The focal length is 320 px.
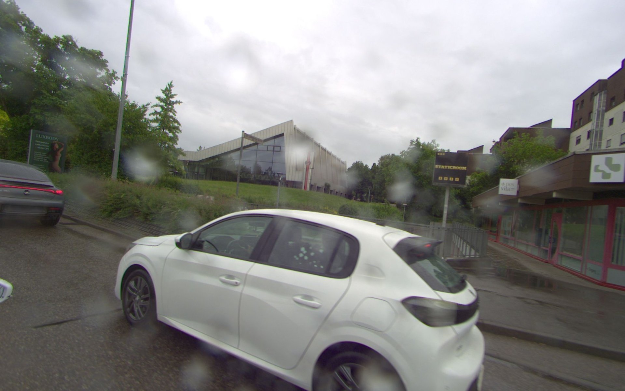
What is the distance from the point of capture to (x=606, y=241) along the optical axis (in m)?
10.2

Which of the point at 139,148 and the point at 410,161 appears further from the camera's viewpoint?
the point at 410,161

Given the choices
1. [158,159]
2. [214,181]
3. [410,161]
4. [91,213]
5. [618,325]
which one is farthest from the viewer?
[214,181]

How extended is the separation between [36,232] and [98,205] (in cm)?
293

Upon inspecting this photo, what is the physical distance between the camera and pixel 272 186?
57.7 metres

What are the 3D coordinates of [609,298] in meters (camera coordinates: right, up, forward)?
(7.60, -2.34, 8.27)

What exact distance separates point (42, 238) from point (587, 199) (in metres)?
16.4

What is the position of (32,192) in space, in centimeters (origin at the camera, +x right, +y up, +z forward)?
(-653, 27, 745)

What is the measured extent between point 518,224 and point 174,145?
29.6 meters

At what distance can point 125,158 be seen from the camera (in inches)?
591

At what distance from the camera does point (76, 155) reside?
14.2 metres

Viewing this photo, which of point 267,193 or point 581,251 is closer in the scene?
point 581,251

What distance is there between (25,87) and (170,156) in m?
11.0

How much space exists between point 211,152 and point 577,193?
67096 millimetres

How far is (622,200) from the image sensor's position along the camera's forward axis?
9.96m

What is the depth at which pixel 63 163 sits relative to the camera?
16.1 m

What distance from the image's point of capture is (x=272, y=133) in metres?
65.5

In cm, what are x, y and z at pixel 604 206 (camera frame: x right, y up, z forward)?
(1033, -9, 1143)

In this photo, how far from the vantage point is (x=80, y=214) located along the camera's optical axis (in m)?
10.4

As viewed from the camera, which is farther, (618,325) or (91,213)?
(91,213)

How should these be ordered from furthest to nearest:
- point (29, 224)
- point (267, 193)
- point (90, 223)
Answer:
1. point (267, 193)
2. point (90, 223)
3. point (29, 224)

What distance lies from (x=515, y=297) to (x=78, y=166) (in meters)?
16.7

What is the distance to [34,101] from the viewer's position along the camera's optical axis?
60.2ft
